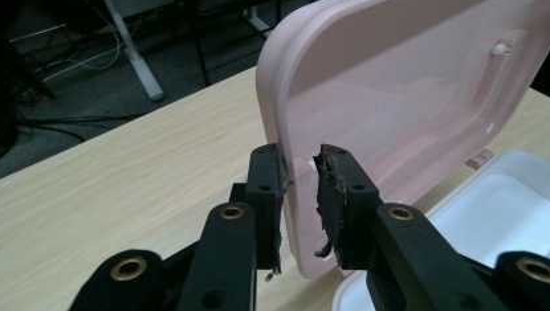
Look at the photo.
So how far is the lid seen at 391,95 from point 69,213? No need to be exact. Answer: Approx. 39 centimetres
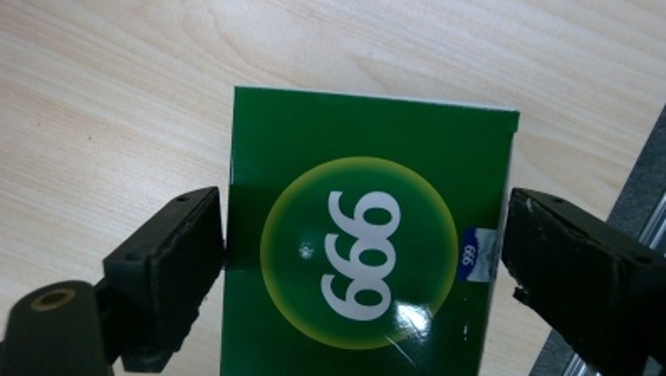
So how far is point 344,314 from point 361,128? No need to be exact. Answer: Approx. 4 centimetres
